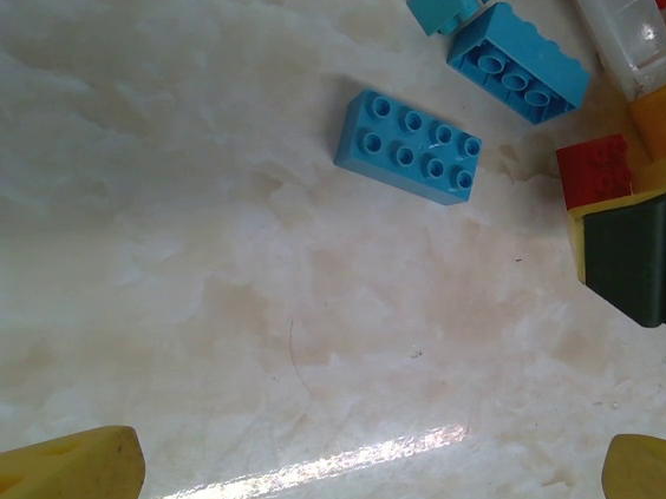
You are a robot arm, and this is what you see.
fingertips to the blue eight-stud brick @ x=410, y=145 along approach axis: 145 millimeters.
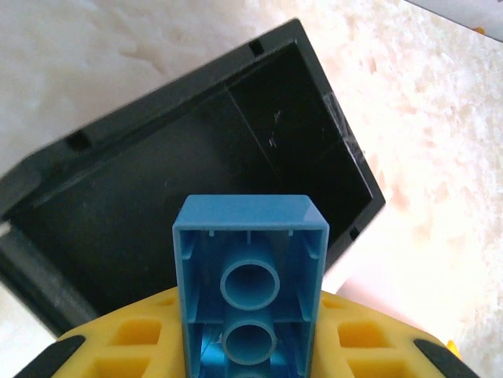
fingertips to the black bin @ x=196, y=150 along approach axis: 130 millimeters.
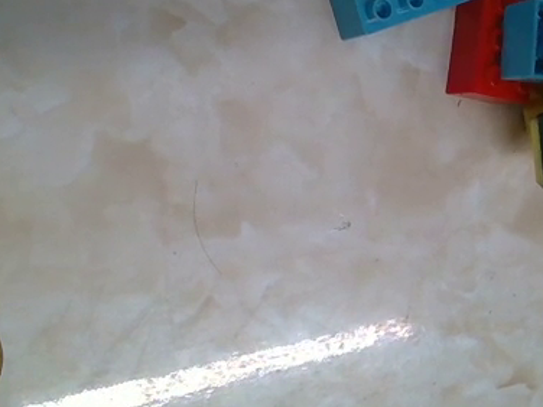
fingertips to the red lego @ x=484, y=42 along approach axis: 170 millimeters.
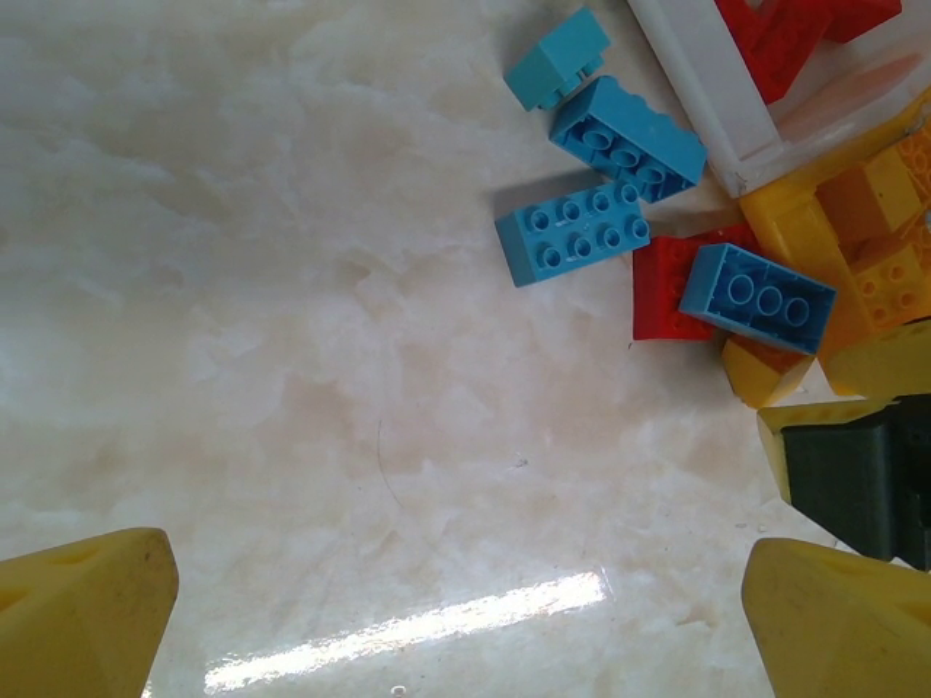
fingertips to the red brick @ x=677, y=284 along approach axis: 185 millimeters.
